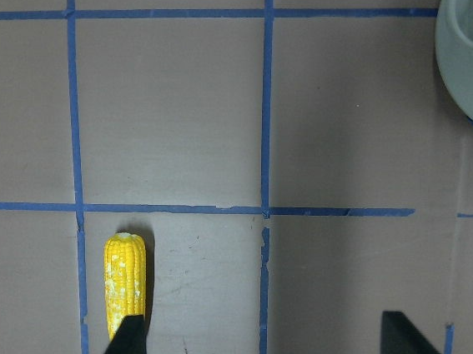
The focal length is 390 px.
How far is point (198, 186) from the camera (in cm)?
48.9
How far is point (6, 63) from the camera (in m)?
0.479
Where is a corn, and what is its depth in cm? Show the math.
Location: (124, 253)
Edge pixels: (105, 286), (145, 286)
Apparent span = 145 − 105 = 40 px
Actual span ≈ 4.7 cm
Depth = focal length × actual span / apparent span = 390 × 4.7 / 40 = 45.8 cm
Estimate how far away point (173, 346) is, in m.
0.519
